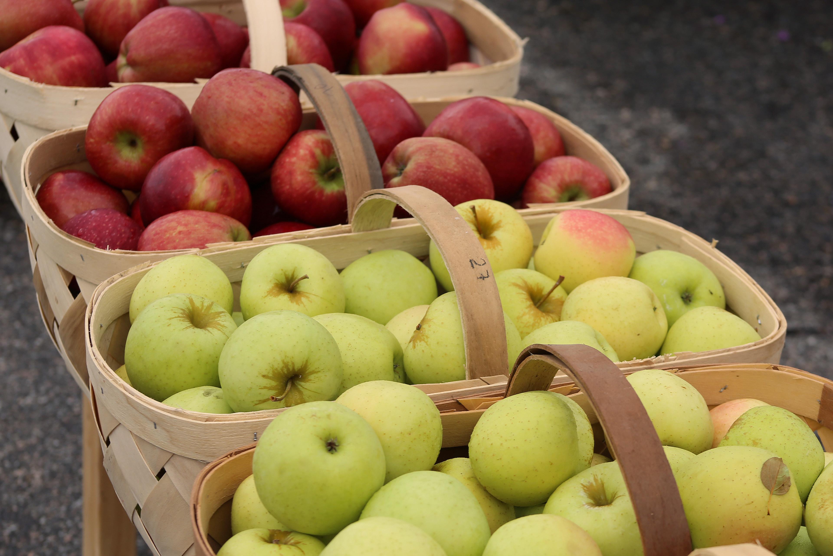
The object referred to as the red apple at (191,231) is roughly 8 centimeters long.
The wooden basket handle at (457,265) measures 3 centimeters across.
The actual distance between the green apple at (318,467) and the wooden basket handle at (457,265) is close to 19 centimeters.
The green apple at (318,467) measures 7 centimeters across.
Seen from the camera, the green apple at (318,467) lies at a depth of 55 centimeters.
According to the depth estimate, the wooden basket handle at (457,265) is 69 centimeters from the camera.
